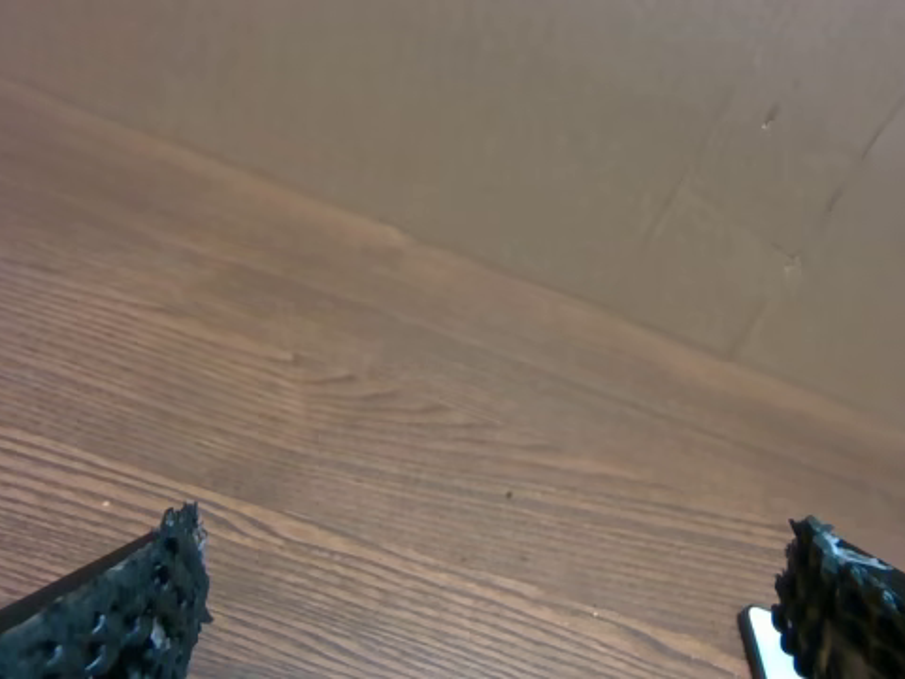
Before approaching the phone, the arm must first move 0.14m right and 0.22m down.
Along the gripper's pointing direction, the phone lies ahead of the fingertips by 0.14m.
